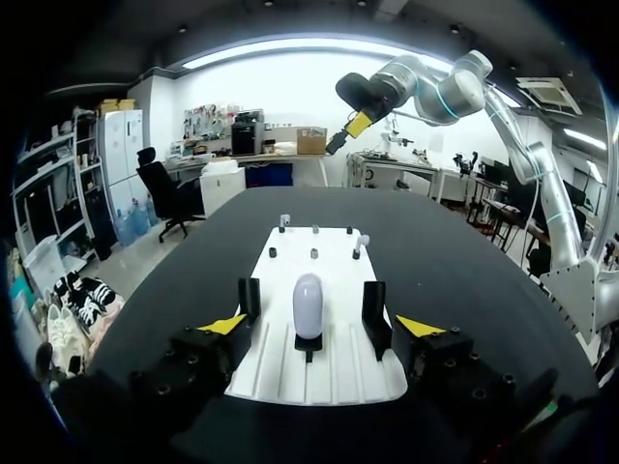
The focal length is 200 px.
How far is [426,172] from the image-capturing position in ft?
6.979

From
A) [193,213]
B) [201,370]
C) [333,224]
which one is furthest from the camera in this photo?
[193,213]

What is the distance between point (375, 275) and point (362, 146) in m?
2.960

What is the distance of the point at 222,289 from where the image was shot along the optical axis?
0.764ft

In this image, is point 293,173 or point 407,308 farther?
point 293,173

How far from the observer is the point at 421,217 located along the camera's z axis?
48.9cm

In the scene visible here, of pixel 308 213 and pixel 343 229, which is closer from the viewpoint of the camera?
pixel 343 229

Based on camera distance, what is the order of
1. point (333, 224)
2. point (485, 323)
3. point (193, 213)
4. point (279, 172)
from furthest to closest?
1. point (279, 172)
2. point (193, 213)
3. point (333, 224)
4. point (485, 323)

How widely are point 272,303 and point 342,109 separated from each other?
3.100 metres

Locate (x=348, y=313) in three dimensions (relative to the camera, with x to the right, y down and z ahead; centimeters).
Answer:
(2.6, 7.2, 20.1)

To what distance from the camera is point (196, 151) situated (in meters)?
2.674

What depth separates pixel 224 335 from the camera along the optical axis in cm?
7.4

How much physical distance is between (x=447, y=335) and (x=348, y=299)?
0.153m

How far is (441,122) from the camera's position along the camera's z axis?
35.5cm

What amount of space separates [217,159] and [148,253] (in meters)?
1.416

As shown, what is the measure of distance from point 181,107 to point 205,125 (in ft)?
2.488

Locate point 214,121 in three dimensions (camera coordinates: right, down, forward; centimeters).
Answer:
(-177.6, -198.4, 252.4)

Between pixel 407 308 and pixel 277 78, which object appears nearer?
pixel 407 308

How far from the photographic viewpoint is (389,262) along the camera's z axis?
0.301 metres

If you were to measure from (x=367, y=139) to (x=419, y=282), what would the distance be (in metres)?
2.988

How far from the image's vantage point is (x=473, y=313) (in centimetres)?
19.8

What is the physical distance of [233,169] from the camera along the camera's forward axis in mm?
1999

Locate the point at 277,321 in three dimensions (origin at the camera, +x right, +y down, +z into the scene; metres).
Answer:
(-0.046, 0.077, 0.188)
